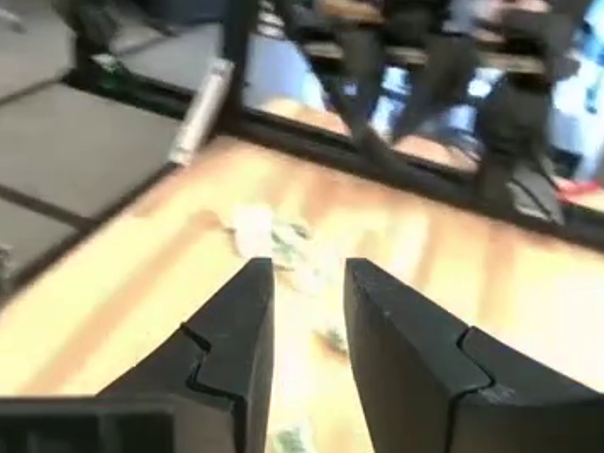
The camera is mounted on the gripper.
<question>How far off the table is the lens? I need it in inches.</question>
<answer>Around 13.0 inches</answer>
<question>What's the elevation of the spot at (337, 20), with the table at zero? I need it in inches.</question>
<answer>Around 9.6 inches</answer>
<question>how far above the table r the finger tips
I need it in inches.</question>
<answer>Around 10.3 inches</answer>
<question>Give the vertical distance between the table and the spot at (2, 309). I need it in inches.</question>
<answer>Around 0.0 inches</answer>
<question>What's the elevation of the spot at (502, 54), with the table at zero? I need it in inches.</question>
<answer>Around 9.9 inches</answer>
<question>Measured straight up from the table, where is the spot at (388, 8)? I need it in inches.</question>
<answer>Around 10.3 inches</answer>
